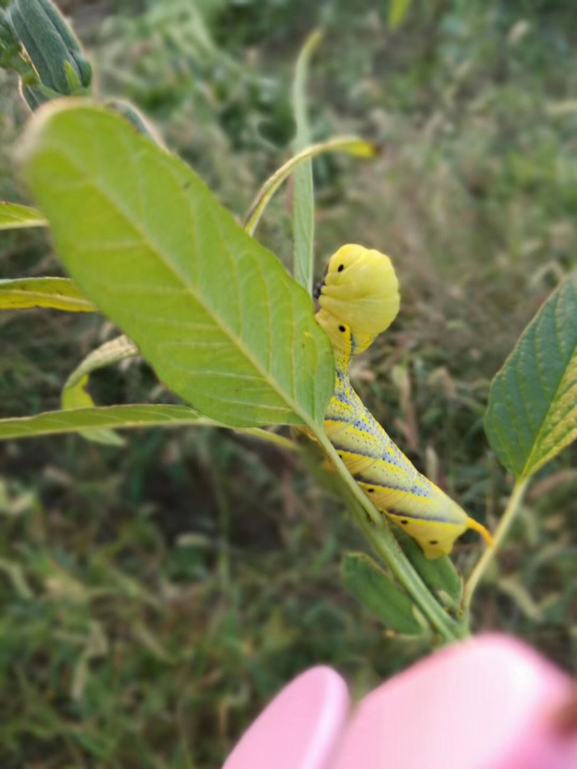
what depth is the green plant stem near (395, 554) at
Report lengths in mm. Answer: 270 mm
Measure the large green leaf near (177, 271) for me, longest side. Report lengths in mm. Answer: 81 mm
